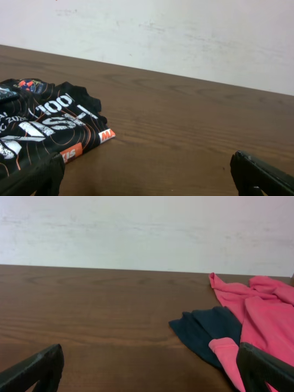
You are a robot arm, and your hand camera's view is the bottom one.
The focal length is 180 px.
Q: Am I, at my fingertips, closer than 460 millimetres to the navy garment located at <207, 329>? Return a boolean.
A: True
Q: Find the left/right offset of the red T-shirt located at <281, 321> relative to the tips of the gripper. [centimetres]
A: 24.6 right
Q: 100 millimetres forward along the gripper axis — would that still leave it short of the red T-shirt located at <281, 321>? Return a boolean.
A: True
